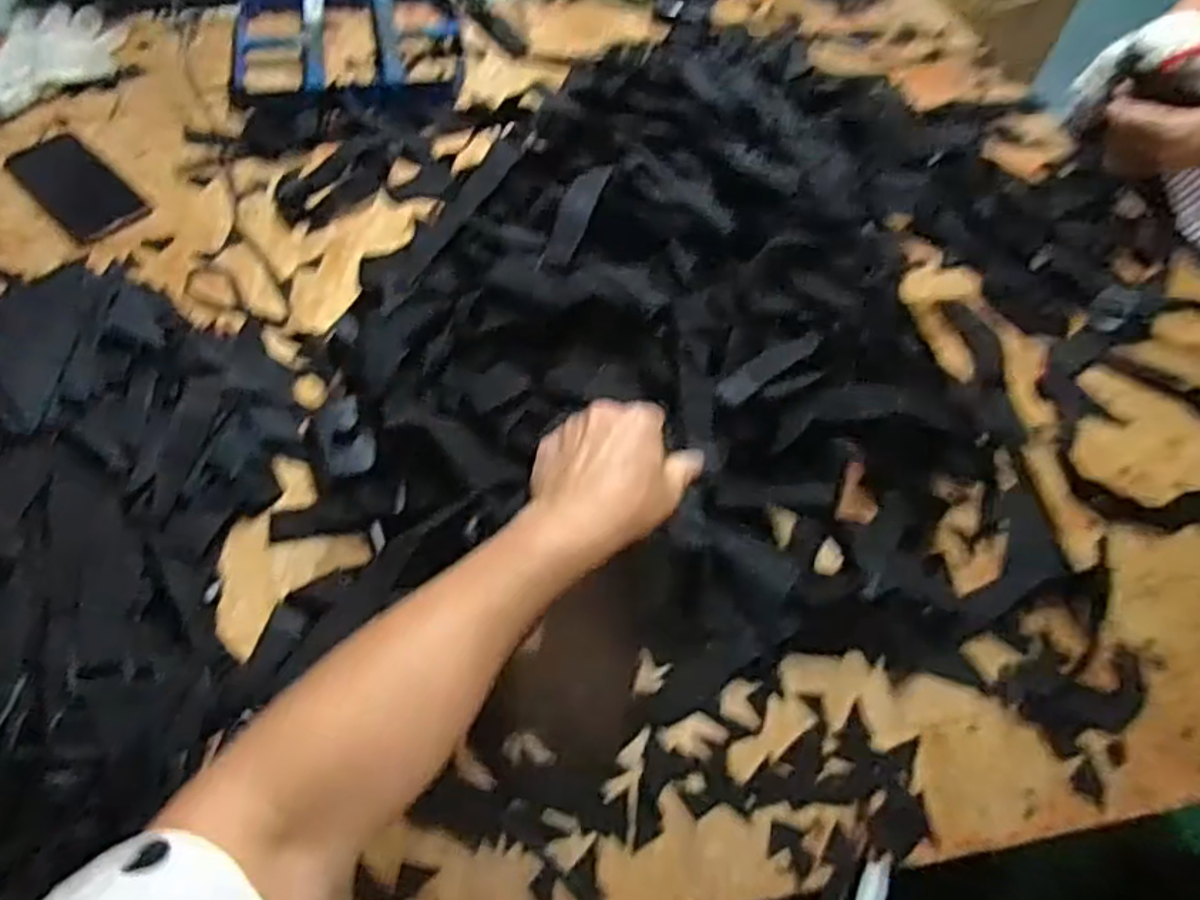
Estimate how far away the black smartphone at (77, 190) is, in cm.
81.3
